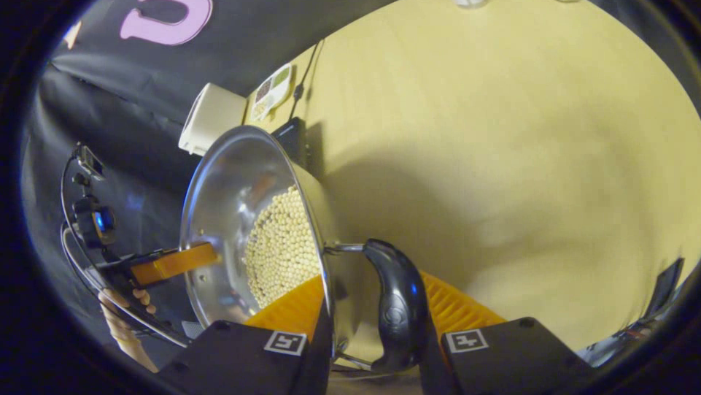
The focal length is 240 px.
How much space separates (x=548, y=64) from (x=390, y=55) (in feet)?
0.881

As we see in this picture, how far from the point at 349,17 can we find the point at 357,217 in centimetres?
53.8

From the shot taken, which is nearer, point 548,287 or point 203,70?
point 548,287

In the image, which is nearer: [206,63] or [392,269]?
[392,269]

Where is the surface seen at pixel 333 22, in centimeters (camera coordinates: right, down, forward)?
(-5.6, -48.8, 42.8)

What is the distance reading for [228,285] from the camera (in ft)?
0.894

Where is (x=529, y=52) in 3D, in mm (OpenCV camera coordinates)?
(241, -220, 186)

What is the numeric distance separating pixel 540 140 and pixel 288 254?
1.004 ft

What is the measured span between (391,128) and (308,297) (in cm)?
27.0

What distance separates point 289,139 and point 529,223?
1.174 ft

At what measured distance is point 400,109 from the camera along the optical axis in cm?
30.4

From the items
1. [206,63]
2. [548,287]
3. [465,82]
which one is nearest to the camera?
[548,287]

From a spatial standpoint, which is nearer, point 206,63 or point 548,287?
point 548,287

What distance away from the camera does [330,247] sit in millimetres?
114

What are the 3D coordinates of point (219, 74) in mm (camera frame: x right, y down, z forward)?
(-400, -395, 520)

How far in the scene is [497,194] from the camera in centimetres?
20.9

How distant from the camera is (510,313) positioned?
0.573ft

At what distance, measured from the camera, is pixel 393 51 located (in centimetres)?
33.4

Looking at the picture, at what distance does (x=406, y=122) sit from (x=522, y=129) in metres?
0.154

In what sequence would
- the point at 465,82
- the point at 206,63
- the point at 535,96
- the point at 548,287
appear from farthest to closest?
the point at 206,63
the point at 465,82
the point at 535,96
the point at 548,287

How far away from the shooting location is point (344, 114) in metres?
0.372

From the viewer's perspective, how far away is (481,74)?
0.761ft

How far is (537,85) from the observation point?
0.183 metres
